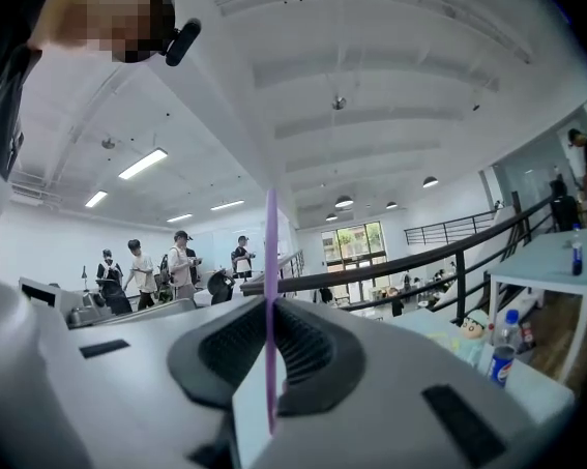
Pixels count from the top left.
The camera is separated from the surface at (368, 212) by 7.0 m.
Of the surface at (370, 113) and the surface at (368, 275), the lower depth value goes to the surface at (368, 275).
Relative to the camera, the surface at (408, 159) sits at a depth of 4.9 m.
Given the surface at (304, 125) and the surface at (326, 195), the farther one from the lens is the surface at (326, 195).
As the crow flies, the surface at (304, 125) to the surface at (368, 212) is 5.3 m.
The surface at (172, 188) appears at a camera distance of 4.1 m.
